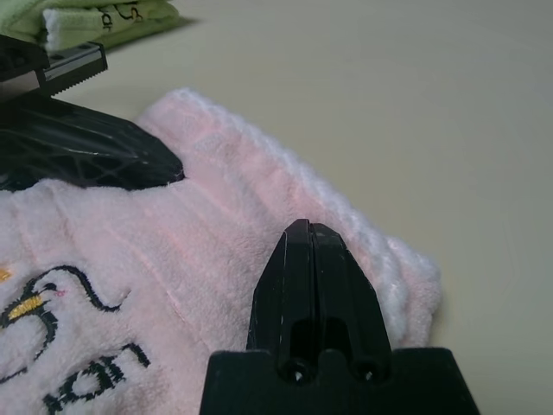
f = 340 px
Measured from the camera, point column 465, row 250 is 5.9 inches away.
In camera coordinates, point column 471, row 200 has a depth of 6.8 inches.
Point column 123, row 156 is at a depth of 5.3 inches.
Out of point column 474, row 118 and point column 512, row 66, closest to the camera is point column 474, row 118.
